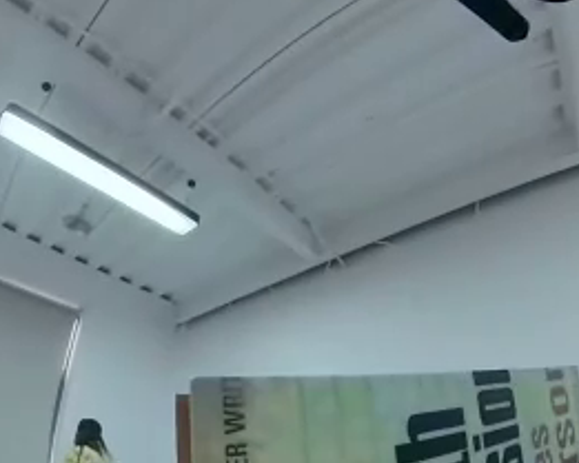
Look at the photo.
Is pixel (293, 21) set back farther from the camera than pixel (455, 103)? Reply YES or NO. Answer: NO
Could you estimate how far pixel (209, 317) is from the camera? Answer: I'd estimate 3.26 m.
What's the distance to pixel (207, 300) from the camera position? Answer: It's 3.19 m away.
From where the camera stands, is pixel (569, 255) or pixel (49, 402) closer? Answer: Pixel (569, 255) is closer.
